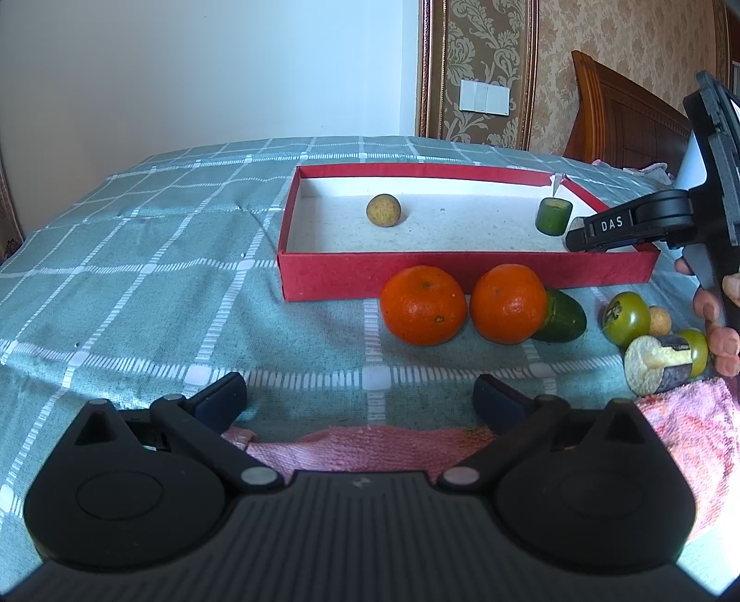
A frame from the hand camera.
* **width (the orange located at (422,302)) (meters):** 0.043
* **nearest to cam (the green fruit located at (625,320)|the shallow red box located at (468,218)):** green fruit
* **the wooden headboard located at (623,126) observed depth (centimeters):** 91.6
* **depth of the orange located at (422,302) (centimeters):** 16.4
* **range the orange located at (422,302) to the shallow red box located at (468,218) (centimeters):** 17.9
